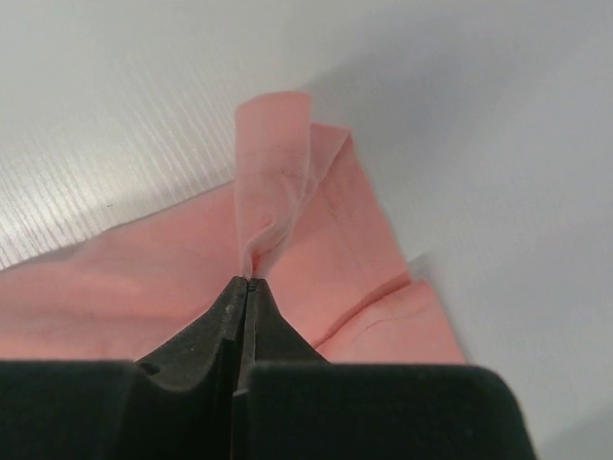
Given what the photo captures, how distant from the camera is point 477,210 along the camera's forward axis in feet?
0.828

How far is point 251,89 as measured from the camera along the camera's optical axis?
21.7 cm

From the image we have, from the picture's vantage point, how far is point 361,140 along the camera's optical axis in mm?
233

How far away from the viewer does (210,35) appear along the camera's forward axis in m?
0.209

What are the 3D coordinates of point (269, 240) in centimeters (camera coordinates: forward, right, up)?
(19.5, -1.6, -0.4)

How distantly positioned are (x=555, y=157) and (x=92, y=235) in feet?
0.820

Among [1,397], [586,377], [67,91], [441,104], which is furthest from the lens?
[586,377]

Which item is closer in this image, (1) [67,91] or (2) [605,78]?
(1) [67,91]

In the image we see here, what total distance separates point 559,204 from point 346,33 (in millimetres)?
152

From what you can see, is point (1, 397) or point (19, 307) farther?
point (19, 307)

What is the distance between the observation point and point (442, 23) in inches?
9.09

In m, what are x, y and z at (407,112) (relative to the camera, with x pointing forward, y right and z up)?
(0.235, 0.051, 0.060)

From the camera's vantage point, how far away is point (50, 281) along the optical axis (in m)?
0.208

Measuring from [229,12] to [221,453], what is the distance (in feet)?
0.662

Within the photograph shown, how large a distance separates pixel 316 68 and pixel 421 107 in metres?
0.058

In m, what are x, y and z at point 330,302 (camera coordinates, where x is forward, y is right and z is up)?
(0.240, 0.012, -0.038)

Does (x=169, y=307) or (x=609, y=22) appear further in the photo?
(x=609, y=22)

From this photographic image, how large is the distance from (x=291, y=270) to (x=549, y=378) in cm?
17.6

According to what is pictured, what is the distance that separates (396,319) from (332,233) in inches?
2.38

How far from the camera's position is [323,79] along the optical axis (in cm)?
22.4

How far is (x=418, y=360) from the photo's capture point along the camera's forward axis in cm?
25.5

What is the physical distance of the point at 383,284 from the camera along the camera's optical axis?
9.68 inches

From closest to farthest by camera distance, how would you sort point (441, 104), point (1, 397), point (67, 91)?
point (1, 397), point (67, 91), point (441, 104)
